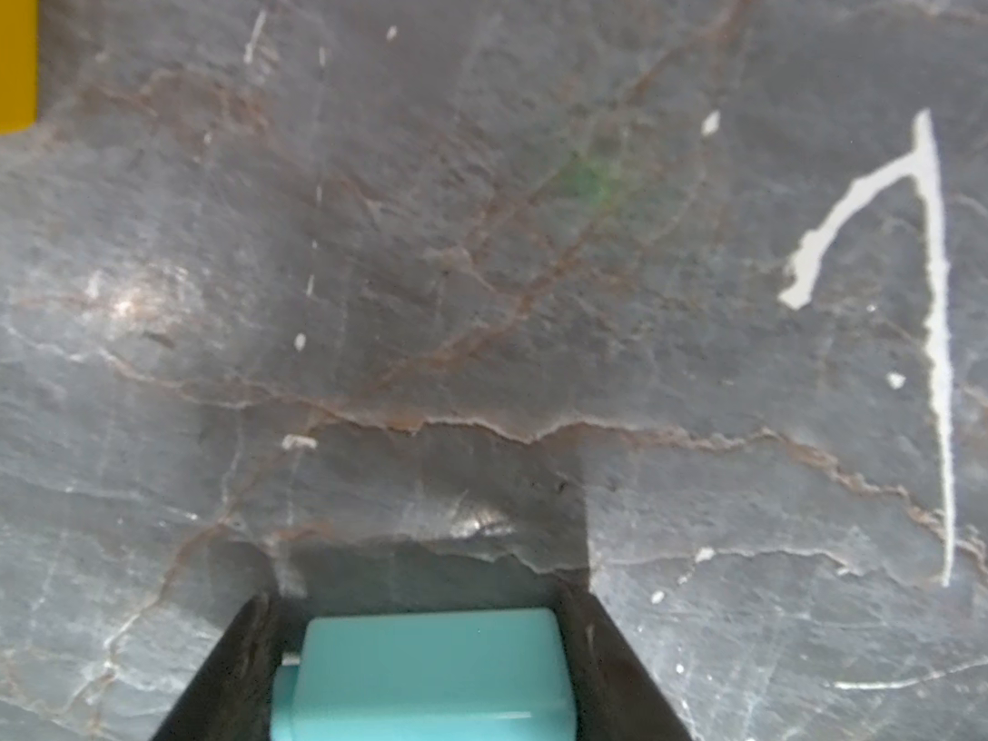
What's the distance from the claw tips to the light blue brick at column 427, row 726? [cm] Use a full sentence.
The separation between the fingertips and the light blue brick at column 427, row 726 measures 1.5 centimeters.
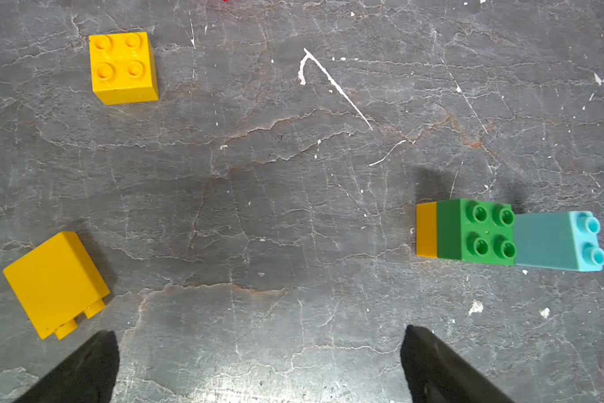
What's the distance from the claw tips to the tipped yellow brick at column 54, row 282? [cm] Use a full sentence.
The separation between the fingertips and the tipped yellow brick at column 54, row 282 measures 11.6 centimeters.
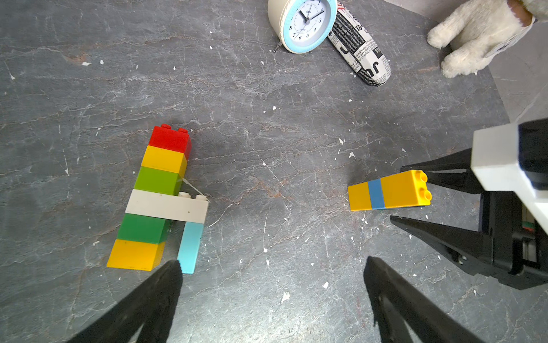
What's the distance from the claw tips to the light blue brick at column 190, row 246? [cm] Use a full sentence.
The separation between the fingertips and the light blue brick at column 190, row 246 measures 10.4 centimeters.
